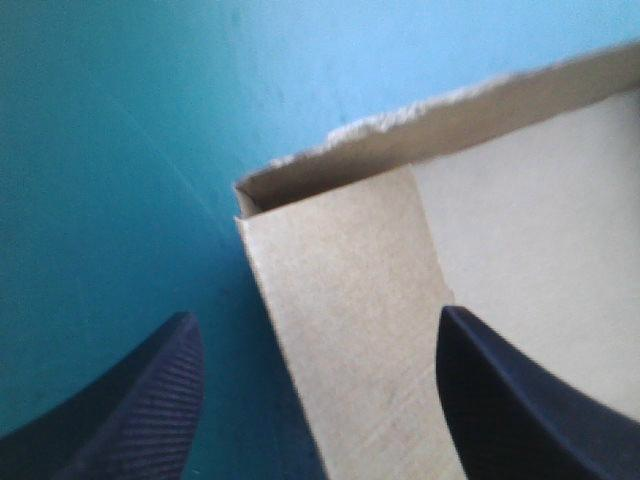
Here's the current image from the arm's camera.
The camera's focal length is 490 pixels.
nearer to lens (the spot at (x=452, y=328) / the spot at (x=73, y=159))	The spot at (x=452, y=328)
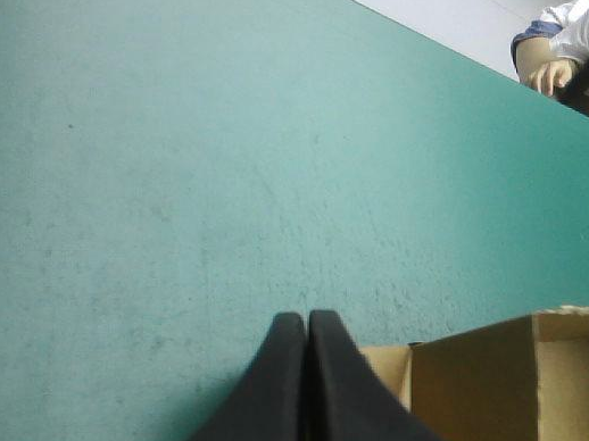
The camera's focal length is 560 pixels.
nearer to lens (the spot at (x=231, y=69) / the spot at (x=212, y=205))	The spot at (x=212, y=205)
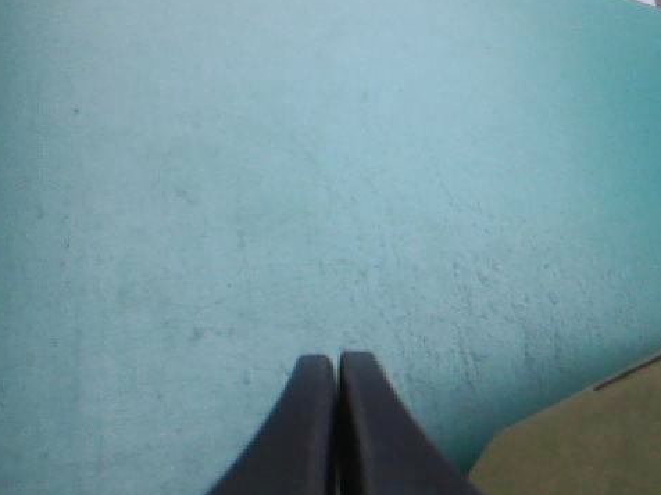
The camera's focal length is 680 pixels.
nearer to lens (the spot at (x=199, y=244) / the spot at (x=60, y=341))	The spot at (x=60, y=341)
